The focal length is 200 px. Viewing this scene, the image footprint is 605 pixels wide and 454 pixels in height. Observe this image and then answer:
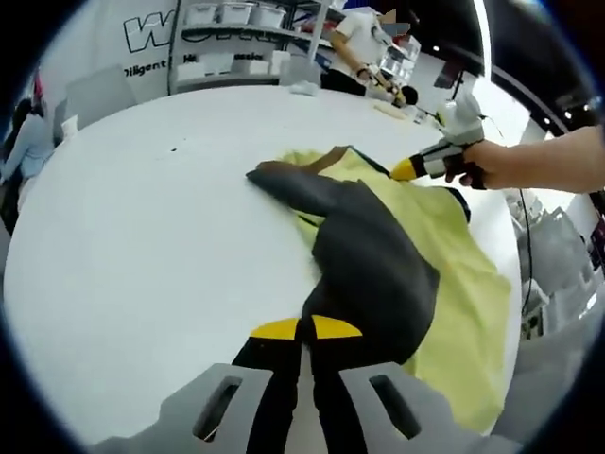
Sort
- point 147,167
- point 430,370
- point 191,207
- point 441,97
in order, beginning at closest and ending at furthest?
point 430,370 → point 191,207 → point 147,167 → point 441,97

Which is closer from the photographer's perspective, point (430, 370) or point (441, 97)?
point (430, 370)

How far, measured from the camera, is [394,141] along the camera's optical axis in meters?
0.508

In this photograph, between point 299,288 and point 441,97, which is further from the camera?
point 441,97

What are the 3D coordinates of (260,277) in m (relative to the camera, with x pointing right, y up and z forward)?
(-0.036, -0.041, 0.153)

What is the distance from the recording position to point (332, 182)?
21.9cm

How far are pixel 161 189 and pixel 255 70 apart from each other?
216.4cm

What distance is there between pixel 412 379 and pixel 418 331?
7.4cm

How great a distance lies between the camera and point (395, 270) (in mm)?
134

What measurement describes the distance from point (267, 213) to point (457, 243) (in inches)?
9.88

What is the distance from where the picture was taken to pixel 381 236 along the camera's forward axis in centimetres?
15.5

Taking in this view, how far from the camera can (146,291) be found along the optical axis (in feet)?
0.380

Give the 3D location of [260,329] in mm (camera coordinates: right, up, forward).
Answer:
(-22, -50, 86)

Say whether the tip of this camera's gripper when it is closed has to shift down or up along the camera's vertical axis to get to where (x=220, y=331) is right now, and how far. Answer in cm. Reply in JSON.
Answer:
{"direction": "down", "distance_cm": 2.3}

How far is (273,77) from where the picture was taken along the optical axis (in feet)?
5.513

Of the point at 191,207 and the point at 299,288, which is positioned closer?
the point at 299,288

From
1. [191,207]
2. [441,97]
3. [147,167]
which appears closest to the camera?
[191,207]

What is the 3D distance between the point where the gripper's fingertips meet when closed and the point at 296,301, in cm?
2.3

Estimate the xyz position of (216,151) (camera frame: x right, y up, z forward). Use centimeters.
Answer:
(-13.5, 11.3, 26.7)

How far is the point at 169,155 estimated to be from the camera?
243mm

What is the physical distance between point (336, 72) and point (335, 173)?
4.378ft

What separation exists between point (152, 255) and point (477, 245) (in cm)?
44.7

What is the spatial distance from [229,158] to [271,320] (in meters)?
0.225

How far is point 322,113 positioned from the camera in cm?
53.7

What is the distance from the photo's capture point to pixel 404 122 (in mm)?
859

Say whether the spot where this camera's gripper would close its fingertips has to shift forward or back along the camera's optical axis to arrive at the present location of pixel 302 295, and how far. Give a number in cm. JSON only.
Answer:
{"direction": "forward", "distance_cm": 2.6}

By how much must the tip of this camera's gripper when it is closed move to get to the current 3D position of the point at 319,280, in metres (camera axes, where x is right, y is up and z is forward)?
(0.013, 0.006, 0.037)
